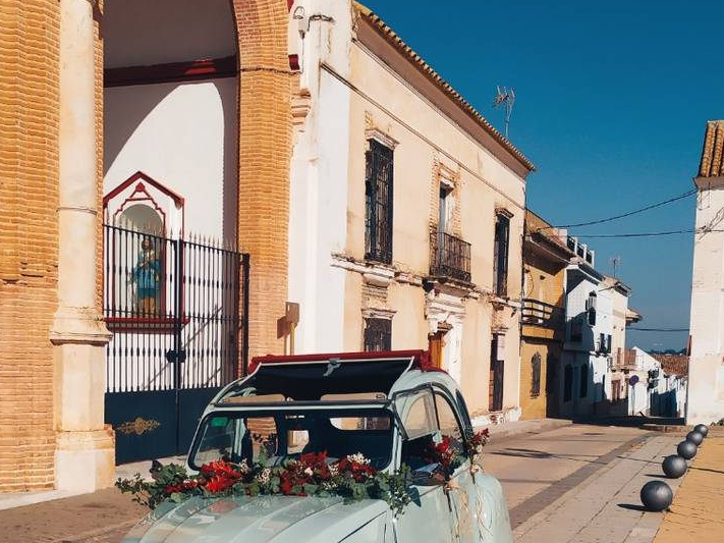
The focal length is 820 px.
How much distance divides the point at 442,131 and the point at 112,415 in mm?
12560

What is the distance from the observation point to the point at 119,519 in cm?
853

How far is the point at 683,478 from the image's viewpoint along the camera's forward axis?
12.7 m

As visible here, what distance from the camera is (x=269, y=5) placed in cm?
1416

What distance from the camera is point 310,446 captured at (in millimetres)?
5451

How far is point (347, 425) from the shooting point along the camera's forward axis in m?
5.36

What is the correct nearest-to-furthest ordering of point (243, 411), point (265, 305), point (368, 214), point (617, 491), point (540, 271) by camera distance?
point (243, 411)
point (617, 491)
point (265, 305)
point (368, 214)
point (540, 271)

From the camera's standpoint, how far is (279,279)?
14.4 m

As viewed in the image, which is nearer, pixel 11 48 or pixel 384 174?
pixel 11 48

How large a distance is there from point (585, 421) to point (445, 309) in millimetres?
15627

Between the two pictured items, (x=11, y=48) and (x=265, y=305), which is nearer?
(x=11, y=48)

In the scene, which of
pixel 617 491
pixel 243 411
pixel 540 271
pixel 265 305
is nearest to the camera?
pixel 243 411

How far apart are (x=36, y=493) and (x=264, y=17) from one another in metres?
8.67

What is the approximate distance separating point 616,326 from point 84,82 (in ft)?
147

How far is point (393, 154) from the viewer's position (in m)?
18.2

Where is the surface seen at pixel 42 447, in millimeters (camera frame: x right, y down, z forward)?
(-3662, 2017, 9392)

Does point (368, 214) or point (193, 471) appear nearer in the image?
point (193, 471)

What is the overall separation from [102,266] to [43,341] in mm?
1490

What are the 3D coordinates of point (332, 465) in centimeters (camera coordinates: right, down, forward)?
(-16, 104, 445)

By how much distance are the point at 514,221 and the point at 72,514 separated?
2169cm

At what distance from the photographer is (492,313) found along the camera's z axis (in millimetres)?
25609

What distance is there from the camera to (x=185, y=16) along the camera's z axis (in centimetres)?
1523

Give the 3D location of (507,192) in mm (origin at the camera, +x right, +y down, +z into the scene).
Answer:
(4803, -2627, 27310)
